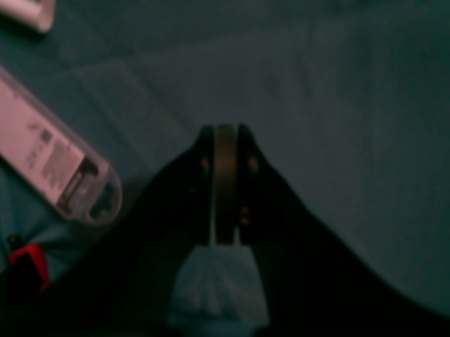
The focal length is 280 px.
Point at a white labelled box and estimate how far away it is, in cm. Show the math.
Location: (32, 142)
Edges: (14, 169), (59, 119)
Size in the image = √((59 - 14)² + (169 - 119)²) = 67 px
Physical size ≈ 4.8 cm
Depth = focal length × physical size / size in the image = 280 × 4.8 / 67 = 20.1 cm
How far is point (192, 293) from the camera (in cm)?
18.3
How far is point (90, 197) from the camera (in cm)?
18.4
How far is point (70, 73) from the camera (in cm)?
18.5
